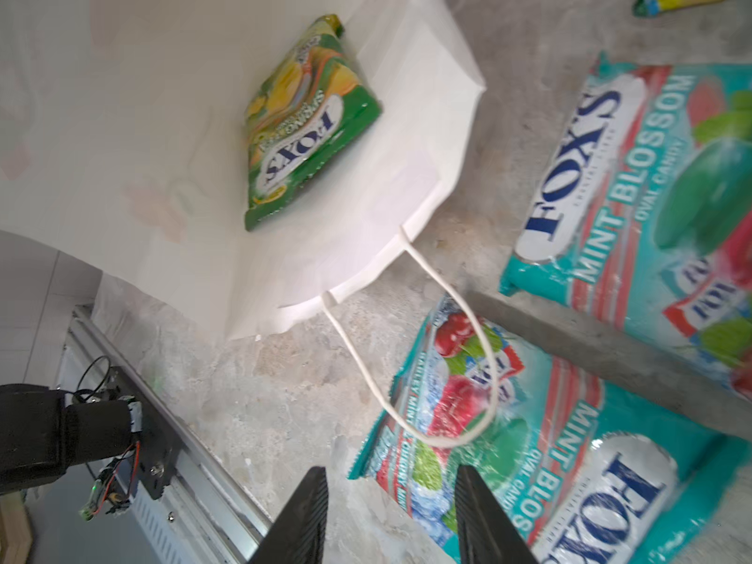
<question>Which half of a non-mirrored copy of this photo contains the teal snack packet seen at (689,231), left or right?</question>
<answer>Right.</answer>
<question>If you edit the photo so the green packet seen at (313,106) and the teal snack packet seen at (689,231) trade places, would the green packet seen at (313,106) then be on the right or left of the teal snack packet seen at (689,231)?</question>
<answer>Right.</answer>
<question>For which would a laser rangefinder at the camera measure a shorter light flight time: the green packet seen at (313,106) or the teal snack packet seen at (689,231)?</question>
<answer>The teal snack packet.</answer>
